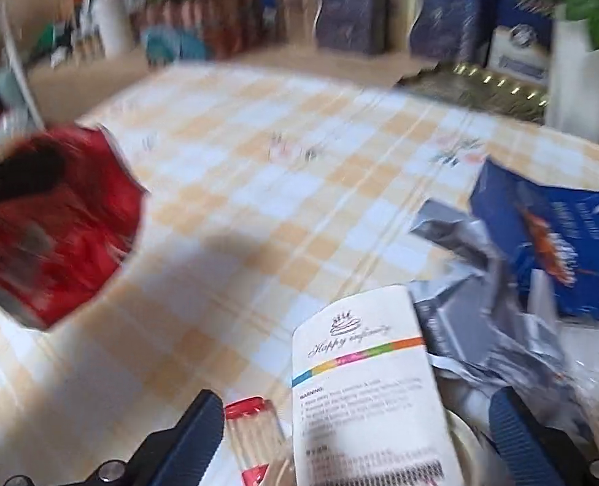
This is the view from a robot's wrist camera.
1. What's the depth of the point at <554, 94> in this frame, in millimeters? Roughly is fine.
Approx. 377 mm
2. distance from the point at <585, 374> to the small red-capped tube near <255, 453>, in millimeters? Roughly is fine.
Approx. 177 mm
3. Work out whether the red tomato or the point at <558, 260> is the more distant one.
The camera can't see the red tomato from here.
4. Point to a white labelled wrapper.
<371, 402>
